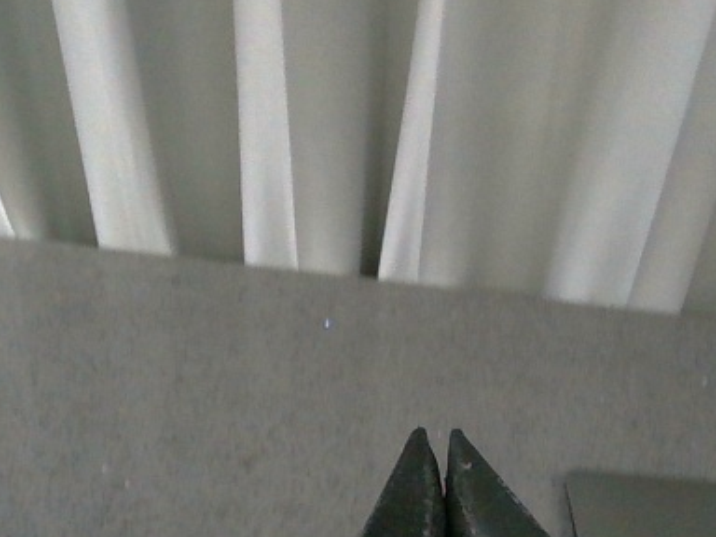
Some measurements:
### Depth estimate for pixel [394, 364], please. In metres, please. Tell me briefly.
About 0.590 m from the camera.

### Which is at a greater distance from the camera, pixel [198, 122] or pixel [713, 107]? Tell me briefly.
Farther: pixel [198, 122]

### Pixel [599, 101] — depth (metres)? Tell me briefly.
Somewhere near 0.601 m.

